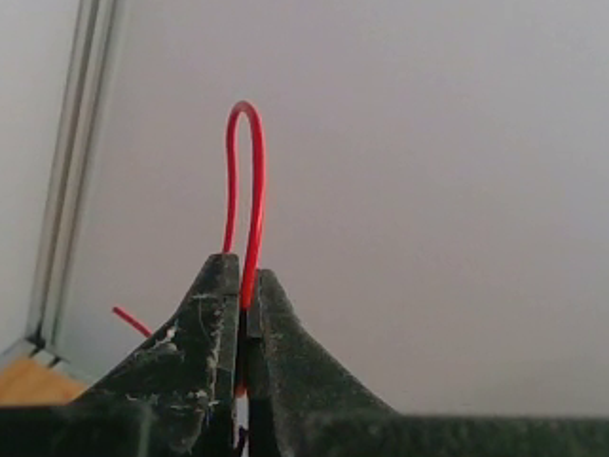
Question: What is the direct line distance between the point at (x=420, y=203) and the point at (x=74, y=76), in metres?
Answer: 0.394 metres

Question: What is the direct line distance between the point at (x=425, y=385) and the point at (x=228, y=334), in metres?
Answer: 0.740 metres

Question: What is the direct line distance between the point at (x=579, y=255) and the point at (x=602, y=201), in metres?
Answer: 0.056 metres

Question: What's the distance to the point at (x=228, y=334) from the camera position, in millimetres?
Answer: 103 millimetres

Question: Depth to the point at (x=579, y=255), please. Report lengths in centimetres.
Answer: 71.5 centimetres

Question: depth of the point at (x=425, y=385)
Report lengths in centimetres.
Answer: 81.4 centimetres

